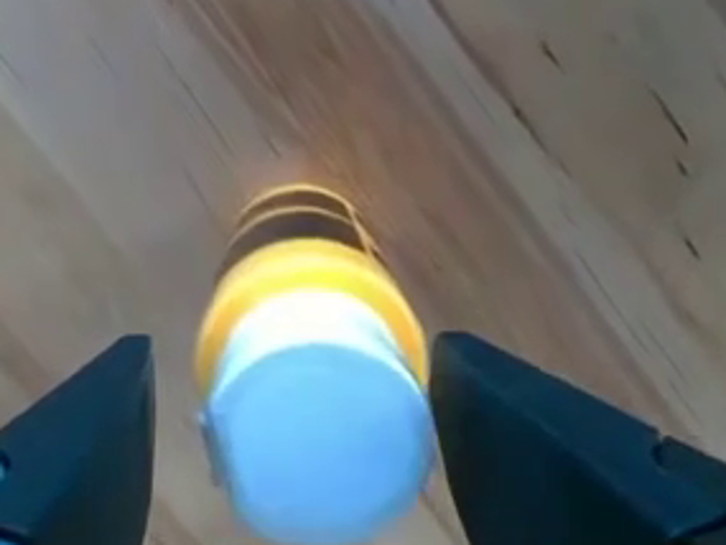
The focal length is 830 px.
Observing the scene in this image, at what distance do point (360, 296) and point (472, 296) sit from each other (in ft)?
0.310

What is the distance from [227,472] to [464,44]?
12.2 cm

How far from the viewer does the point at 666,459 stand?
0.075m

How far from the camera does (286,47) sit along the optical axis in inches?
7.07

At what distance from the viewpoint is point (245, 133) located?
0.183 m

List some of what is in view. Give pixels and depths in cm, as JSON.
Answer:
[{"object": "yellow bottle", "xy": [312, 375], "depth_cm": 9.2}]

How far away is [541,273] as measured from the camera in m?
0.198

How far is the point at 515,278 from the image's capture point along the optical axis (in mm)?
198

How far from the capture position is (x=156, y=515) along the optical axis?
0.203 metres

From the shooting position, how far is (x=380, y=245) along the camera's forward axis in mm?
193

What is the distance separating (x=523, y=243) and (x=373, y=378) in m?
0.110

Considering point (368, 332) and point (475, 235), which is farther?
point (475, 235)

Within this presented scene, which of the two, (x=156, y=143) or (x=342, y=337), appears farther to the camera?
(x=156, y=143)

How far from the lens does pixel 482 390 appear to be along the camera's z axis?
92 millimetres

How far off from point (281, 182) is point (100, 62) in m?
0.049

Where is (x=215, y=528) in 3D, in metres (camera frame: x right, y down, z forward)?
(-0.037, 0.063, 0.205)

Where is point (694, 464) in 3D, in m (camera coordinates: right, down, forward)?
(0.027, 0.016, 0.074)

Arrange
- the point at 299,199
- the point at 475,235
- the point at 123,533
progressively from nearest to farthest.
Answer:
the point at 123,533, the point at 299,199, the point at 475,235
